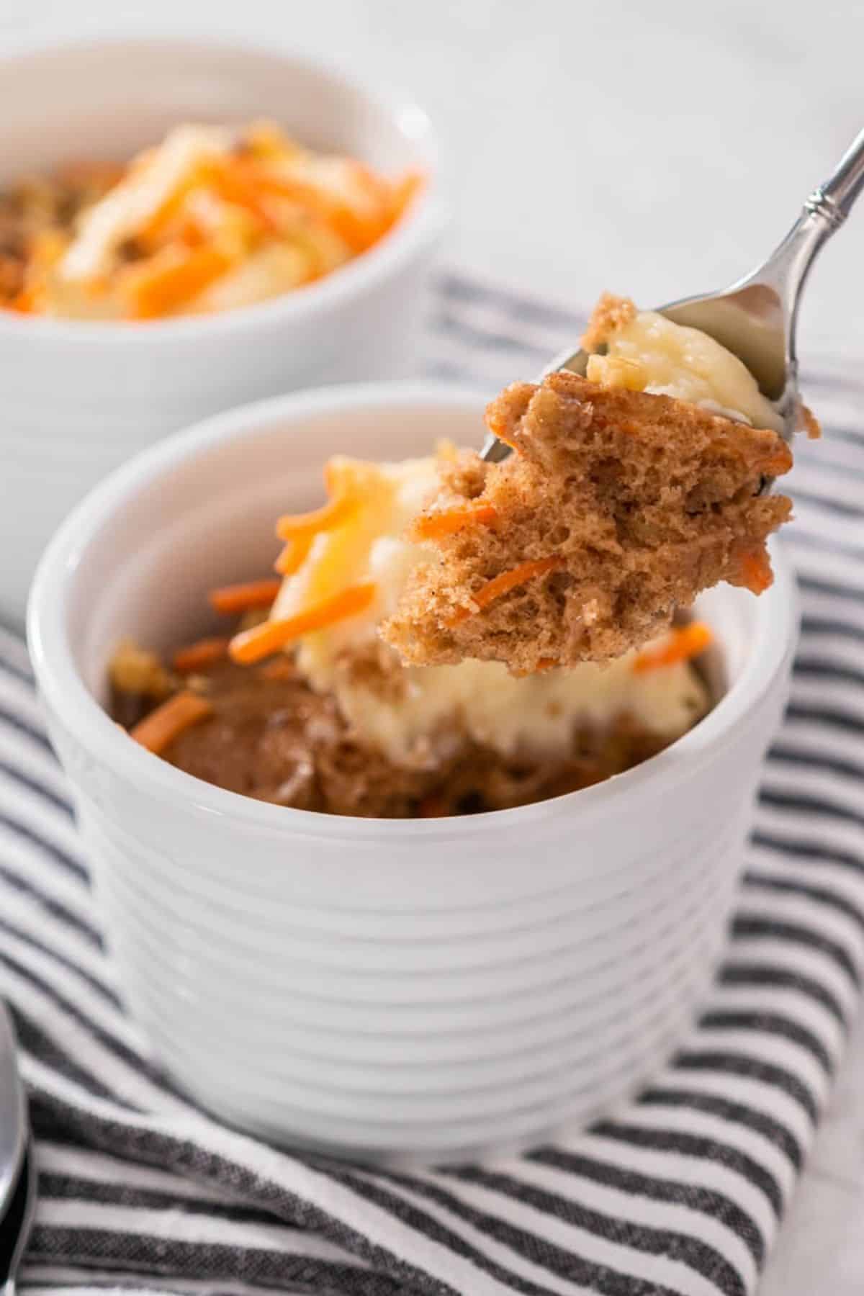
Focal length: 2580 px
- Please check if the cream cheese frosting at [461, 683]'s width goes beyond 0.07 m. True or false?
- false
- The length of the ramekin rim at [307, 821] is what? Use a full sentence.
- The longest visible dimension of the ramekin rim at [307, 821] is 0.089 m.
- If you measured the carrot cake at [599, 505] with a tape, what would you get along its longest side? Use a full sentence.
- Taking its longest dimension, the carrot cake at [599, 505] measures about 0.050 m.
- For a two-finger grasp, how wide is the shredded carrot at [301, 623]? Use a full sentence.
- The physical width of the shredded carrot at [301, 623] comes out to 0.003 m.
